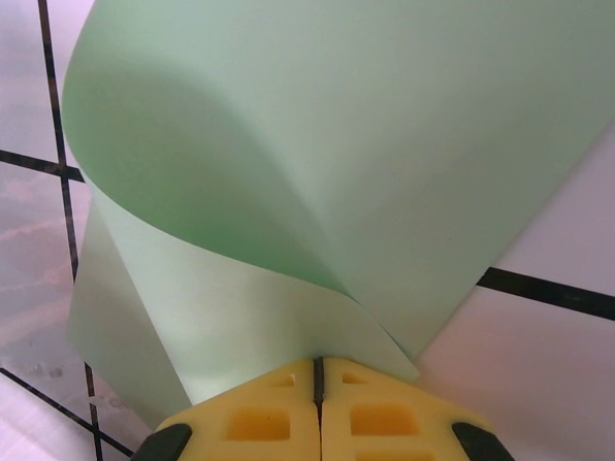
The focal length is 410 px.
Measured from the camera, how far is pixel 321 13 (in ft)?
0.238

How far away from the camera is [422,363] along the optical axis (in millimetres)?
82

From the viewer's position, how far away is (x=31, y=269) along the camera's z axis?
5.78 inches

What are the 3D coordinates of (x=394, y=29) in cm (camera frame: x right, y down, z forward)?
(1.5, -3.4, 6.8)

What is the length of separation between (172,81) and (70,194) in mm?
56

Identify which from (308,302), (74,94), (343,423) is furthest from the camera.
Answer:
(74,94)

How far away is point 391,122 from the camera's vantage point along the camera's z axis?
7.2 centimetres

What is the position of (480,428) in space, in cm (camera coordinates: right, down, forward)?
(2.6, 3.0, 6.1)

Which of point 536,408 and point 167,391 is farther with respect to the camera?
point 167,391

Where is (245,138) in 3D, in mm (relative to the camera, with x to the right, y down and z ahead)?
(-13, -20, 87)

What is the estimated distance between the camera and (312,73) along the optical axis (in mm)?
76

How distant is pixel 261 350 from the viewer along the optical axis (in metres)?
0.100

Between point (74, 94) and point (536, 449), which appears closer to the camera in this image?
point (536, 449)

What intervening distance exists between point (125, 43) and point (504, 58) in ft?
0.275

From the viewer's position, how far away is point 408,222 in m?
0.075

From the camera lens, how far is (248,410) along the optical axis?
0.070m

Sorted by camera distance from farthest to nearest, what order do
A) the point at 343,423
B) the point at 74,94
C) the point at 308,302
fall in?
the point at 74,94 > the point at 308,302 > the point at 343,423

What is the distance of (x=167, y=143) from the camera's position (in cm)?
9.9

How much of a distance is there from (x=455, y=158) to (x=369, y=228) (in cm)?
2.0

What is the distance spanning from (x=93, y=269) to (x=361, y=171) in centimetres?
9.6

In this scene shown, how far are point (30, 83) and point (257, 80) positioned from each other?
8.1 cm

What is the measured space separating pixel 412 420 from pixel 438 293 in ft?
0.075

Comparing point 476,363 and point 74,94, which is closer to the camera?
point 476,363
